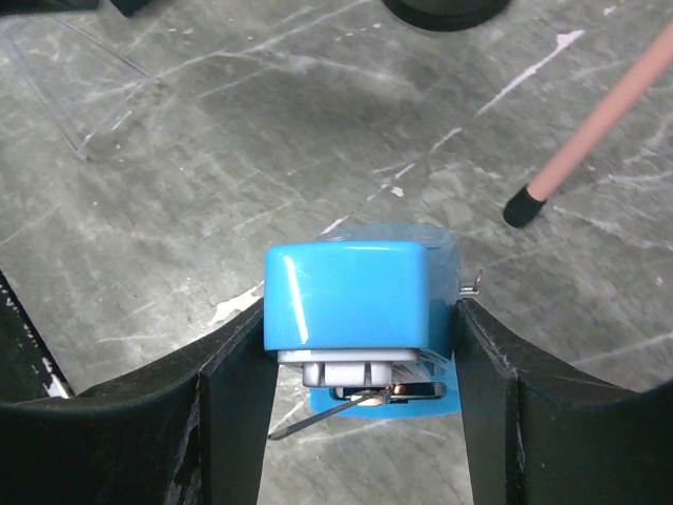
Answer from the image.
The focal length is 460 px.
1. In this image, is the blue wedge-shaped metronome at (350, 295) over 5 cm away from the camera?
Yes.
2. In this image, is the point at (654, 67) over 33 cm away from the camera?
No.
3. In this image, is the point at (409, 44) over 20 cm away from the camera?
Yes.
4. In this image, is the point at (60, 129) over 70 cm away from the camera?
No.
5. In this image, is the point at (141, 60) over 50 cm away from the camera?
No.
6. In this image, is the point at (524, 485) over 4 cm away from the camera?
Yes.
